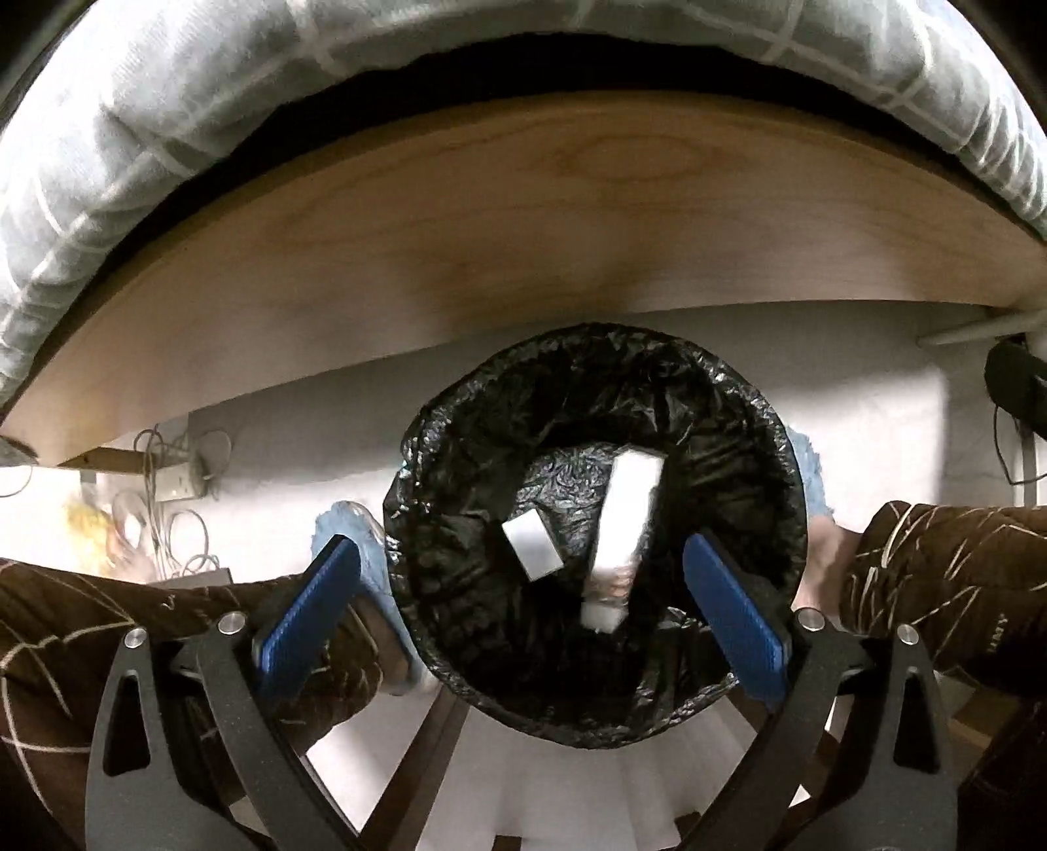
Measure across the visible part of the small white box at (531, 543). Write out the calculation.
Actual size ≈ 6.8 cm
Edge pixels: (518, 517), (547, 574)
Size in the image = √((547 - 518)² + (574 - 517)²) = 64 px
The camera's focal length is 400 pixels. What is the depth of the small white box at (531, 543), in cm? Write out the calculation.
Distance from the camera = focal length · actual size / size in the image = 400 · 6.8 / 64 = 42.5 cm
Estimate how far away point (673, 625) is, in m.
0.28
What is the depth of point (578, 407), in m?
0.31
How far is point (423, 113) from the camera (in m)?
0.09
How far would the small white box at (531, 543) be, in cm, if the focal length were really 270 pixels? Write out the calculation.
Distance from the camera = focal length · actual size / size in the image = 270 · 6.8 / 64 = 28.7 cm
